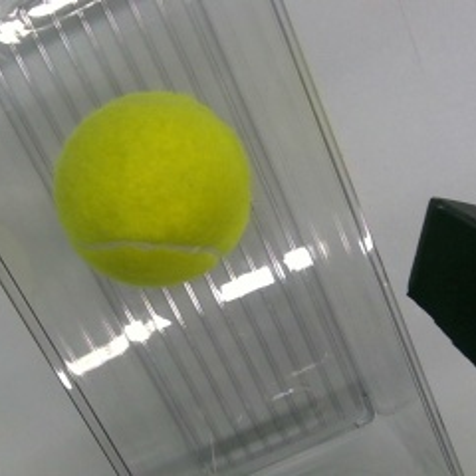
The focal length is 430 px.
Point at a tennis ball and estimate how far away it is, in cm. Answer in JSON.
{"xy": [153, 171], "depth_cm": 12.0}
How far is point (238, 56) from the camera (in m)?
0.177
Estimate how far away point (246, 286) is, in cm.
19.9
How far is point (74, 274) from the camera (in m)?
0.195
